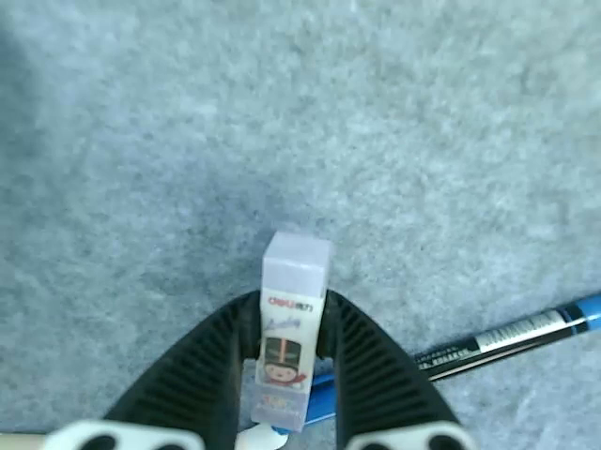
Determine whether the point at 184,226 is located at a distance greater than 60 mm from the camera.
Yes.
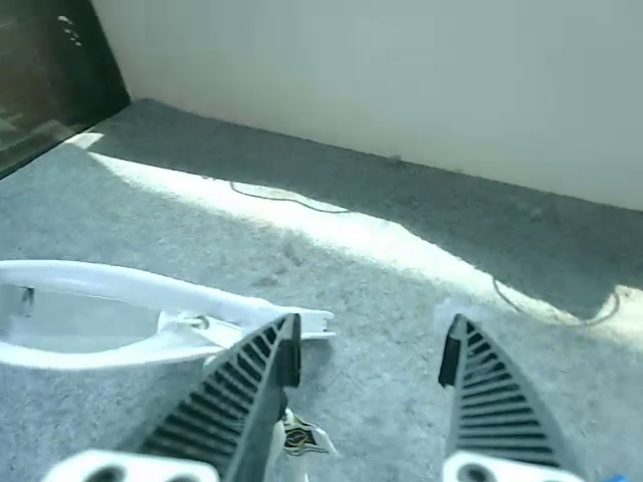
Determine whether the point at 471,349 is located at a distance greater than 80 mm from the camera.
Yes.
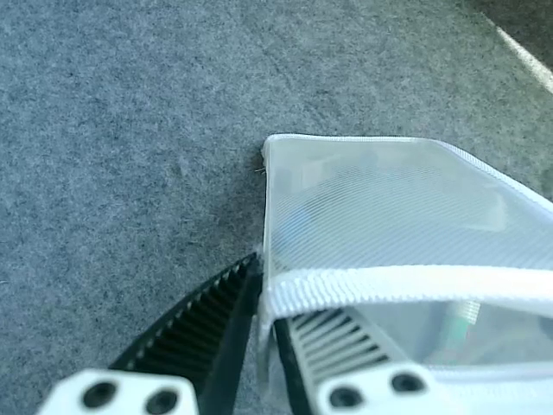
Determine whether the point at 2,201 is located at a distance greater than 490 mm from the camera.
No.
